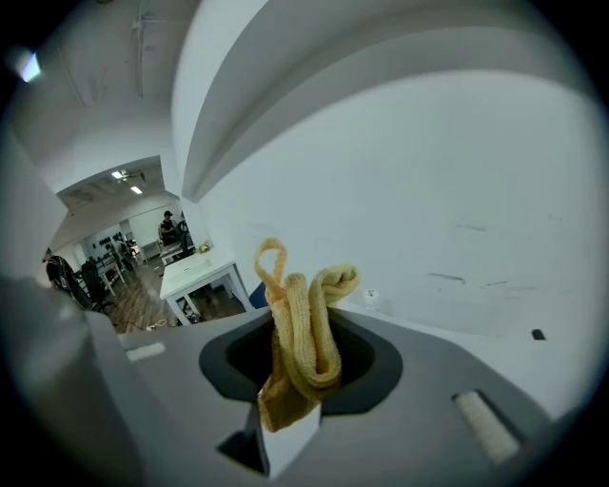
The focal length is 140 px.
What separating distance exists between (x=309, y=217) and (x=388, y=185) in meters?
0.214

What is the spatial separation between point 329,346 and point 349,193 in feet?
0.919

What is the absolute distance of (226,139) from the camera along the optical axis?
548 mm

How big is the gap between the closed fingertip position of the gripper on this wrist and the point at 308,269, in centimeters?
36.3

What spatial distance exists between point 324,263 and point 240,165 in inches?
21.46

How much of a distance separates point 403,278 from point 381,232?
11.0 centimetres

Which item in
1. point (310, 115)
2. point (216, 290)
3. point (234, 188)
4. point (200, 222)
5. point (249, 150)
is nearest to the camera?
point (310, 115)

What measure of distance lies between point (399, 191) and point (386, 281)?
19.3 cm

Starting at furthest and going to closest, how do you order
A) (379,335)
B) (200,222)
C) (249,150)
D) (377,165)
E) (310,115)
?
(200,222) → (249,150) → (310,115) → (377,165) → (379,335)

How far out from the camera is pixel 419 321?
0.256 meters

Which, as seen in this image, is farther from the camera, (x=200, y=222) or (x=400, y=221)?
(x=200, y=222)

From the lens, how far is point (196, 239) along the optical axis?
1.710m

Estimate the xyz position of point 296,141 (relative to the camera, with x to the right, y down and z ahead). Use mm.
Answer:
(-22, -257, 332)

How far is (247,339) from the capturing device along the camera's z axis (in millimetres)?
65

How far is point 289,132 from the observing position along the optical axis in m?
0.334

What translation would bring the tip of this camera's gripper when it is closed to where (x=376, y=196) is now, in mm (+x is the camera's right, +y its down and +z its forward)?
(145, -137, 148)

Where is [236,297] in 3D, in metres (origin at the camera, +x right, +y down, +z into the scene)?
(-0.970, 0.817, 1.849)

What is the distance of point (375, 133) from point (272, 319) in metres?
0.314

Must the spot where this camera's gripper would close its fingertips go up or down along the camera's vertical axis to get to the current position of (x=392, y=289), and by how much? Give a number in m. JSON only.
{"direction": "down", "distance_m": 0.060}

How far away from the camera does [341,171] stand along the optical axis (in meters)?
0.286

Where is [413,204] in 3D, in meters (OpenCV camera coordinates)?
(0.190, -0.061, 0.213)

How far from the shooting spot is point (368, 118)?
0.677 ft

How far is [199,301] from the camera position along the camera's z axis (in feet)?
5.932

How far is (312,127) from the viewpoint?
0.288m

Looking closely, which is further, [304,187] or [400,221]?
[304,187]

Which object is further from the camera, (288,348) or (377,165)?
(377,165)

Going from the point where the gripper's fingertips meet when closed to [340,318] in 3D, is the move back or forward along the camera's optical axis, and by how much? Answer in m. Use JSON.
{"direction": "back", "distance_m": 0.018}
